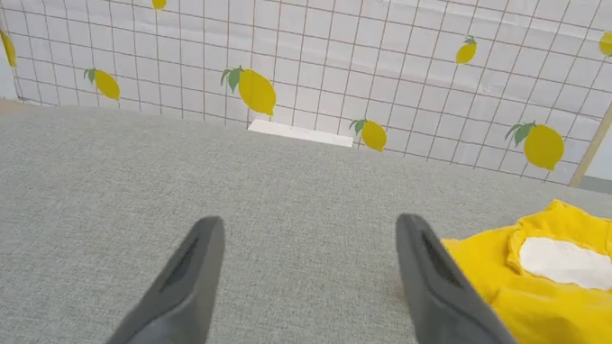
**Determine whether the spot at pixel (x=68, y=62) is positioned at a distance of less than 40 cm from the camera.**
no

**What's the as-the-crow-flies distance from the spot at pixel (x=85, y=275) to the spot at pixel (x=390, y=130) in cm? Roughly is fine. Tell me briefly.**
Roughly 75 cm.

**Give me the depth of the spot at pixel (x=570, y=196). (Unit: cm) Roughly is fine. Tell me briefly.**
Depth: 39 cm.

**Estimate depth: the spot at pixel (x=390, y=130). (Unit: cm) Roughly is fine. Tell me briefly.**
I'd say 91 cm.

